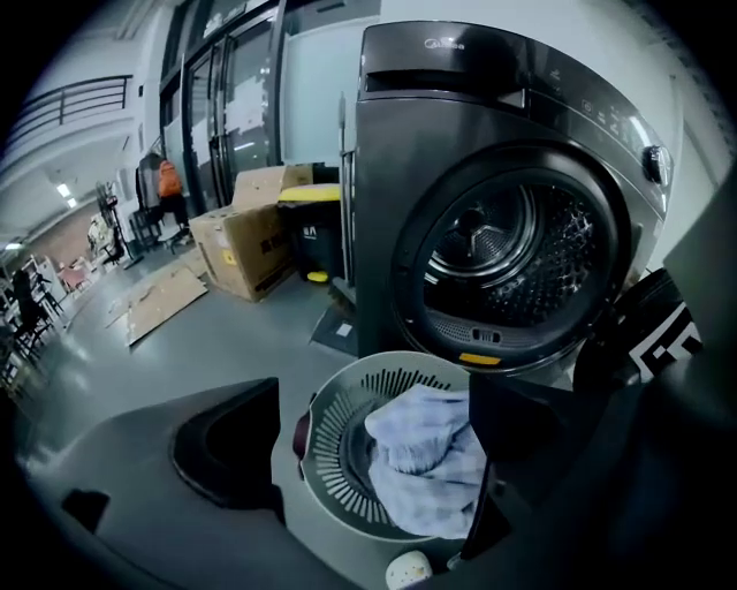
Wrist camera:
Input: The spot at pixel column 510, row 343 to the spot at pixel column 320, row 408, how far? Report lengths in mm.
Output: 433mm
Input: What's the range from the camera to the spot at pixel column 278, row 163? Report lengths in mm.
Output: 1146mm
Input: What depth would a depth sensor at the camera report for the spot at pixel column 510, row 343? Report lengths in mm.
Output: 336mm
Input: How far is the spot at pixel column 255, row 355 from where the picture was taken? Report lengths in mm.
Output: 625mm
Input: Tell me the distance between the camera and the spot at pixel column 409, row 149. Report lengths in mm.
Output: 171mm
